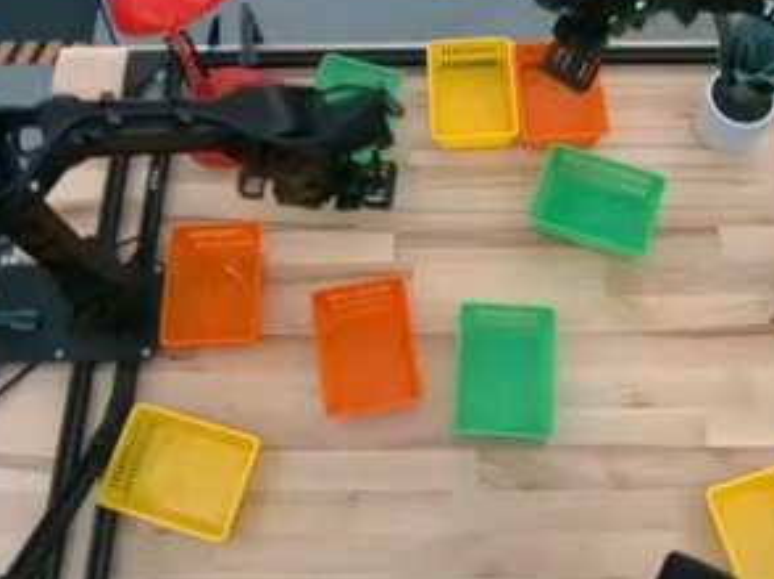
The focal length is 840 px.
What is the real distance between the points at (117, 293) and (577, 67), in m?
0.554
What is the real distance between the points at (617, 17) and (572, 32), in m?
0.071
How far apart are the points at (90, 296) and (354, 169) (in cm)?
31.2
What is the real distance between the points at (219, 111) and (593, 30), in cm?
37.9
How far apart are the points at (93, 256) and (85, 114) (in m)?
0.258
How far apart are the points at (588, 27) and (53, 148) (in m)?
0.508
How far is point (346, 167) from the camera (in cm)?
97.1
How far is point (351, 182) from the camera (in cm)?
95.8
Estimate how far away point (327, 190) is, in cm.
94.3
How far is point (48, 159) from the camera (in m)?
0.681
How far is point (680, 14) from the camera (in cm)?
76.1
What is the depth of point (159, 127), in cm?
72.5
